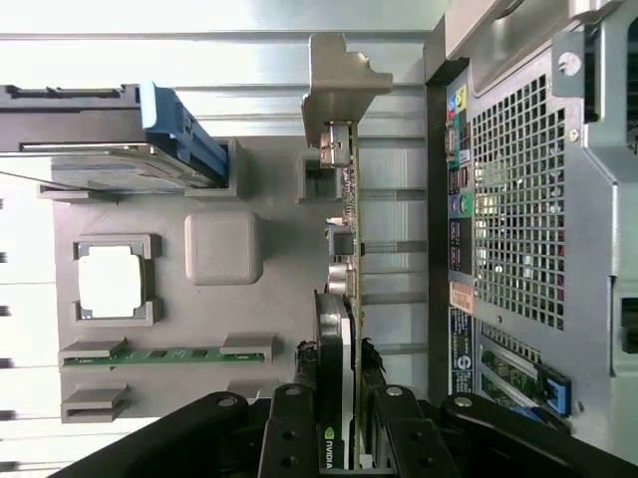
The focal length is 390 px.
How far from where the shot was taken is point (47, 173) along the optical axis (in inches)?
7.32

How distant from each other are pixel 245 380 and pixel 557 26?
28.0 cm

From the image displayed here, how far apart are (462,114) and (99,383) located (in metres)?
0.324

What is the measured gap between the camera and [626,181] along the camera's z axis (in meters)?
0.135

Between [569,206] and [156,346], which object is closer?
[569,206]

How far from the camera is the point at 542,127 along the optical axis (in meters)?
0.177

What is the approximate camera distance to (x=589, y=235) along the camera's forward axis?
0.147 meters

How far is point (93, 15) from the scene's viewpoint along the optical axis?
0.289m

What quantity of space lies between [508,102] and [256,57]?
0.604 ft

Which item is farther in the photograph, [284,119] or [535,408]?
[284,119]

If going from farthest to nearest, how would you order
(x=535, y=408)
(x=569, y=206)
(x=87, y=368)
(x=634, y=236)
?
(x=87, y=368), (x=535, y=408), (x=569, y=206), (x=634, y=236)

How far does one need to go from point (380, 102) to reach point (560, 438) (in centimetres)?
26.1

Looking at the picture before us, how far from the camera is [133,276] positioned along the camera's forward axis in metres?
0.274

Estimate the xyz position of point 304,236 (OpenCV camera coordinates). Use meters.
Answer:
(-0.010, -0.005, 0.296)

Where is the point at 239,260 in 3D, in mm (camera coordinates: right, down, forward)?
(-30, 7, 153)

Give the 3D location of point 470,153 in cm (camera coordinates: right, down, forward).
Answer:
(9.7, -5.7, 25.0)

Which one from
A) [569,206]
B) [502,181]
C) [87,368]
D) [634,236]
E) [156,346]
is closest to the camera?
[634,236]

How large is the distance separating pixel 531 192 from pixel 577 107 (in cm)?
4.4

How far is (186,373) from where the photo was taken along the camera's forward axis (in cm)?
29.3

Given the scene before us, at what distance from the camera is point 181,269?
0.291m

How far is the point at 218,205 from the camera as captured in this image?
290mm

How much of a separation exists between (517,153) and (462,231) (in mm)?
79

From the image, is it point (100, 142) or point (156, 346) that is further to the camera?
point (156, 346)
